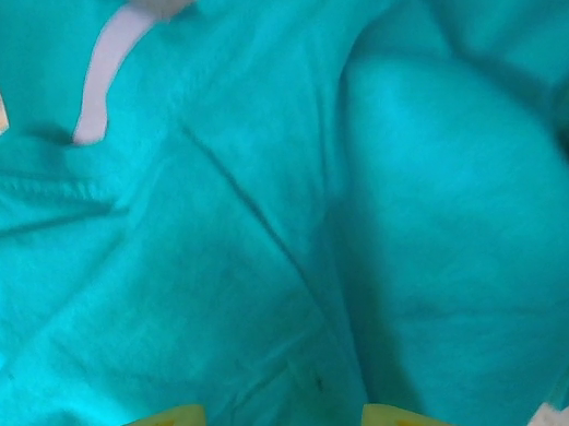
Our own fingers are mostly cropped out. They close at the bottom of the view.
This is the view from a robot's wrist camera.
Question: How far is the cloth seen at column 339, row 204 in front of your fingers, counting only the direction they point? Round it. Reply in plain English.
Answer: Roughly 2 inches ahead of the tips.

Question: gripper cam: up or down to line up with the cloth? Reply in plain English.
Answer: Shift up, then it points at the cloth.

